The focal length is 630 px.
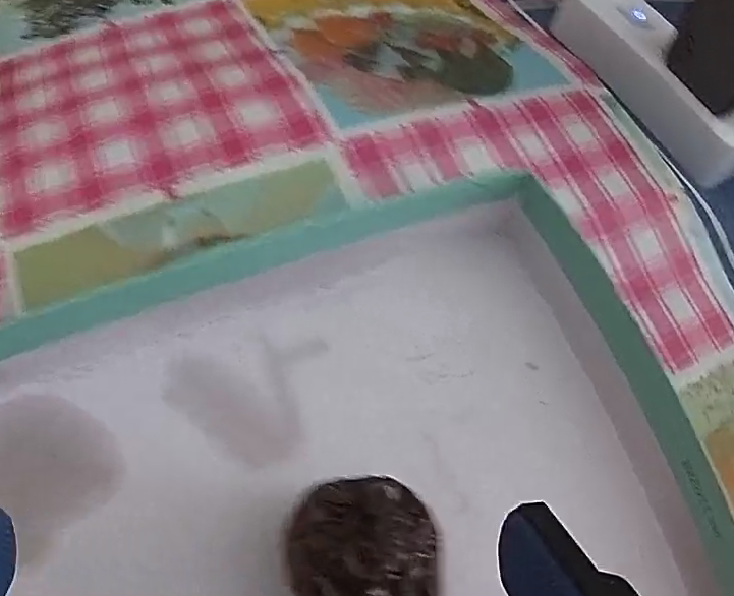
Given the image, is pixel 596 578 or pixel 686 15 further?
pixel 686 15

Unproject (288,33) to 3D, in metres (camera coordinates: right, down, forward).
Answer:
(-0.031, -0.120, 0.263)

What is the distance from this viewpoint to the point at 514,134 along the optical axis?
23.7 cm

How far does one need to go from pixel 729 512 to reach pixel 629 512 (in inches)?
1.35

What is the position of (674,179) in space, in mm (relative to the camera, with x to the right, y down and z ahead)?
(133, -51, 241)

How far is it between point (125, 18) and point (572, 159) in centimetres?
21.4

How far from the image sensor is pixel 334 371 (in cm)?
18.4

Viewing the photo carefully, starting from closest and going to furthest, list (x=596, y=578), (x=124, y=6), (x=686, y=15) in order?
(x=596, y=578), (x=686, y=15), (x=124, y=6)

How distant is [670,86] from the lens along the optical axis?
249mm

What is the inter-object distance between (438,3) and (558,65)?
0.072m

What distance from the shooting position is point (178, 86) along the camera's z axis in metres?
0.231

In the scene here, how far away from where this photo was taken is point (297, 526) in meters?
0.141

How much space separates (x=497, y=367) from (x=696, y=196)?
0.131 metres

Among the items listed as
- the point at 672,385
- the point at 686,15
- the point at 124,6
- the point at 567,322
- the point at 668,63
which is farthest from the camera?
the point at 124,6

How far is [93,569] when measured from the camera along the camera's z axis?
14.5cm

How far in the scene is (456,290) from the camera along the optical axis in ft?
0.665

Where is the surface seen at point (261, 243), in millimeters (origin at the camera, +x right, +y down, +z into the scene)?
(-29, -15, 170)

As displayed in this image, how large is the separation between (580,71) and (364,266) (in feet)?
0.510

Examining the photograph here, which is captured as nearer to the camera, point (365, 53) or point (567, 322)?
point (567, 322)

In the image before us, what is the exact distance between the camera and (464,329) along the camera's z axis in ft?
0.644

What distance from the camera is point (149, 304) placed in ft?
0.547

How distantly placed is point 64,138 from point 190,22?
93mm

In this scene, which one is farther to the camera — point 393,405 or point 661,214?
point 661,214
